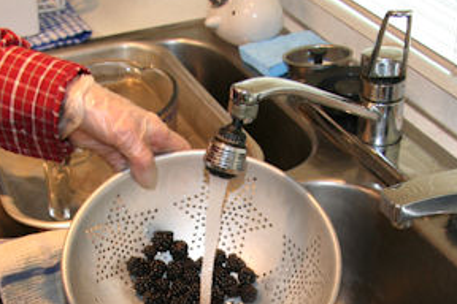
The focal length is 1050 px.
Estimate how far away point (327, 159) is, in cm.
117.5
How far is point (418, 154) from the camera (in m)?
1.161
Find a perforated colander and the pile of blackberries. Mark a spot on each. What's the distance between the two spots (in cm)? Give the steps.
Perforated colander: at (246, 233), depth ≈ 109.0 cm
Pile of blackberries: at (183, 292), depth ≈ 105.7 cm
Offset across the image ≈ 8.9 cm
Depth offset = 109.0 - 105.7 = 3.3 cm
Total distance = √(offset across the image² + depth offset²) = √(8.9² + 3.3²) = 9.5 cm
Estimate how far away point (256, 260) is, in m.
1.089
